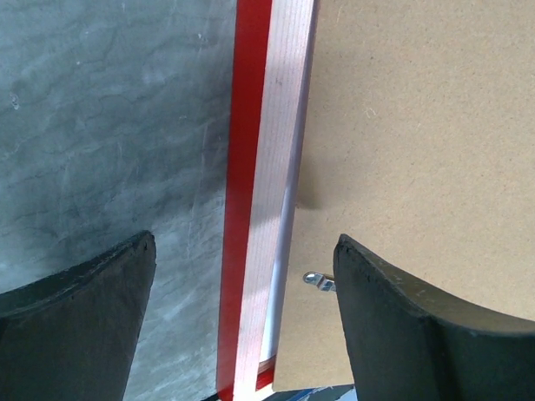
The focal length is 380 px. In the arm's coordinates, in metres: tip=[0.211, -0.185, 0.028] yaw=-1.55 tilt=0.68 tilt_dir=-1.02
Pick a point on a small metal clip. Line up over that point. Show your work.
Small metal clip: at (314, 279)
Where the gripper would land: (216, 212)
Gap right in the picture ≈ 0.042 m
Gap up in the picture ≈ -0.046 m
Picture right, in the arm's axes = (cos(yaw), sin(yaw)) = (cos(-1.55), sin(-1.55)) = (0.021, -1.000)
Picture up, in the arm's axes = (-sin(yaw), cos(yaw)) = (1.000, 0.021)
Move = gap right · picture right + gap up · picture up = 0.042 · (0.021, -1.000) + (-0.046) · (1.000, 0.021) = (-0.045, -0.043) m
Target = tip + move = (0.211, -0.185) + (-0.045, -0.043) = (0.166, -0.228) m
Length of the move = √((-0.045)² + (-0.043)²) = 0.062 m
Lined up to begin with (within 0.02 m)? 0.062 ≥ 0.02, so no
